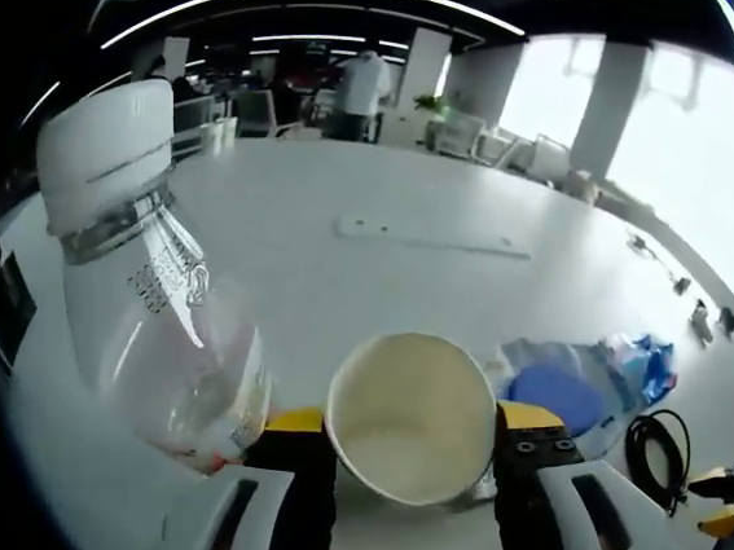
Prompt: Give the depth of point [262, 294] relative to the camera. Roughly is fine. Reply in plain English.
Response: Looking through the camera, point [262, 294] is about 24cm away.

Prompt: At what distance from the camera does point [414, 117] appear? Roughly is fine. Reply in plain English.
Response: The camera is separated from point [414, 117] by 264cm.

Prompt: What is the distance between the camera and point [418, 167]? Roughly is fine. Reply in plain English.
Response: Along the camera's viewing axis, point [418, 167] is 67cm out.

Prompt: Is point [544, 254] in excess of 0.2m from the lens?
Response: yes

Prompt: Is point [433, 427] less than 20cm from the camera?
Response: yes

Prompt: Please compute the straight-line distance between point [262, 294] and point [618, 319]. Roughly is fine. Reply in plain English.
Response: Point [262, 294] and point [618, 319] sit about 48cm from each other.

